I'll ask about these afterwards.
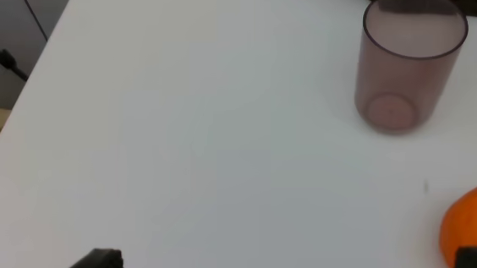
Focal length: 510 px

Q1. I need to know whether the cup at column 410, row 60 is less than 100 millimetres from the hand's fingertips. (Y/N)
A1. N.

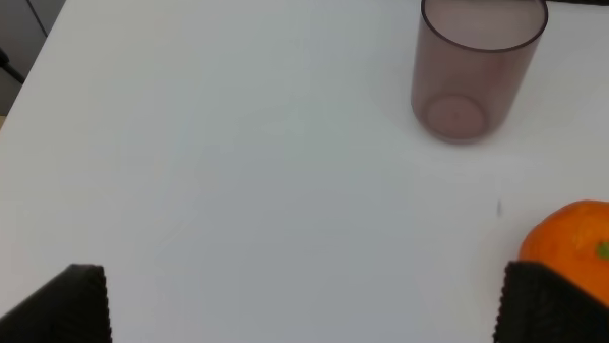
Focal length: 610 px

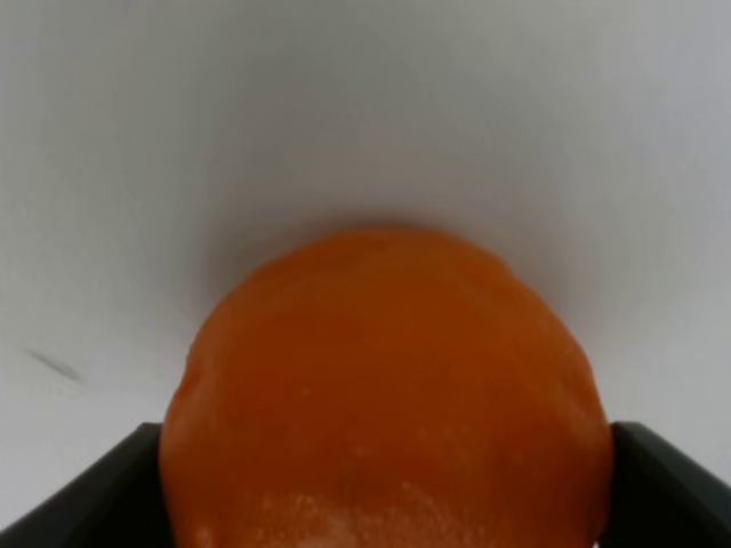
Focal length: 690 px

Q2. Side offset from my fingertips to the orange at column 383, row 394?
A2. Left: 2 millimetres.

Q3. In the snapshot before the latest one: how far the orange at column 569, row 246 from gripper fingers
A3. ~241 millimetres.

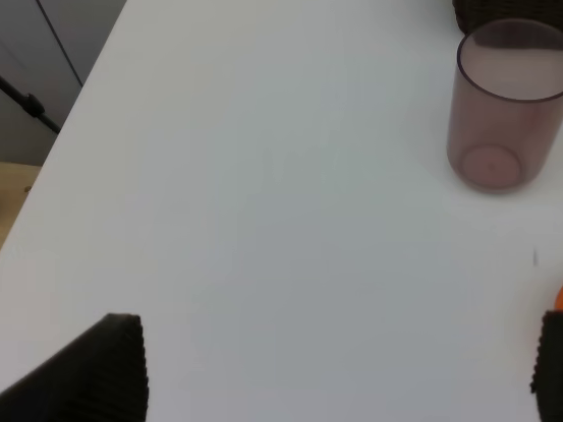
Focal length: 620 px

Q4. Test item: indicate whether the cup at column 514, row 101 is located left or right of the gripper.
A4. Right.

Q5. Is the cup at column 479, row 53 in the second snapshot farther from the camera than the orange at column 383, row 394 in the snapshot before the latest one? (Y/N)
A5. Y.

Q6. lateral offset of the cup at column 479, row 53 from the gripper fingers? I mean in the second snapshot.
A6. Right: 101 millimetres.

